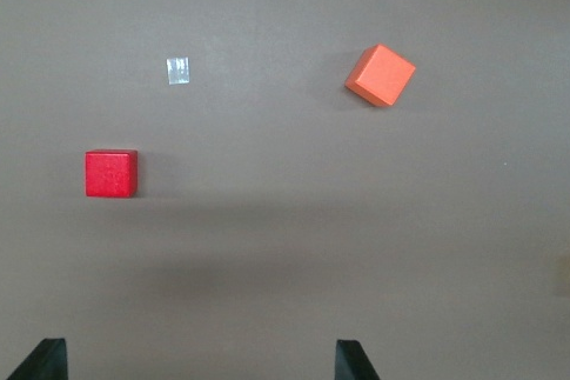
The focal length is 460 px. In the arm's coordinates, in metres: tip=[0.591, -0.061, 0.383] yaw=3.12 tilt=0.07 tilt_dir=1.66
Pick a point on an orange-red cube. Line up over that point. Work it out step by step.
Orange-red cube: pixel (381, 75)
Going straight down, the gripper lands at: (220, 180)
Offset right in the image ≈ 0.175 m
Offset up in the image ≈ 0.119 m
Image right, in the arm's axes = (cos(yaw), sin(yaw)) = (cos(3.12), sin(3.12)) = (-1.000, 0.022)
Image up, in the arm's axes = (-sin(yaw), cos(yaw)) = (-0.022, -1.000)
Move = offset right × image right + offset up × image up = 0.175 × (-1.000, 0.022) + 0.119 × (-0.022, -1.000) = (-0.178, -0.115) m
Goal = tip + move = (0.591, -0.061) + (-0.178, -0.115) = (0.413, -0.176) m
Distance to move = √((-0.178)² + (-0.115)²) = 0.212 m
Lined up already (within 0.02 m)? 0.212 ≥ 0.02, so no
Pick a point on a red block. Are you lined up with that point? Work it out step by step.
Red block: pixel (108, 167)
Going straight down, the gripper lands at: (220, 180)
Offset right in the image ≈ -0.121 m
Offset up in the image ≈ 0.024 m
Image right, in the arm's axes = (cos(yaw), sin(yaw)) = (cos(3.12), sin(3.12)) = (-1.000, 0.022)
Image up, in the arm's axes = (-sin(yaw), cos(yaw)) = (-0.022, -1.000)
Move = offset right × image right + offset up × image up = -0.121 × (-1.000, 0.022) + 0.024 × (-0.022, -1.000) = (0.120, -0.027) m
Goal = tip + move = (0.591, -0.061) + (0.120, -0.027) = (0.711, -0.088) m
Distance to move = √(0.120² + (-0.027)²) = 0.123 m
Lined up (within 0.02 m)? 0.123 ≥ 0.02, so no
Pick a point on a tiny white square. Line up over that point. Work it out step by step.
Tiny white square: pixel (176, 64)
Going straight down, the gripper lands at: (220, 180)
Offset right in the image ≈ -0.049 m
Offset up in the image ≈ 0.138 m
Image right, in the arm's axes = (cos(yaw), sin(yaw)) = (cos(3.12), sin(3.12)) = (-1.000, 0.022)
Image up, in the arm's axes = (-sin(yaw), cos(yaw)) = (-0.022, -1.000)
Move = offset right × image right + offset up × image up = -0.049 × (-1.000, 0.022) + 0.138 × (-0.022, -1.000) = (0.046, -0.139) m
Goal = tip + move = (0.591, -0.061) + (0.046, -0.139) = (0.637, -0.200) m
Distance to move = √(0.046² + (-0.139)²) = 0.146 m
Lined up already (within 0.02 m)? 0.146 ≥ 0.02, so no
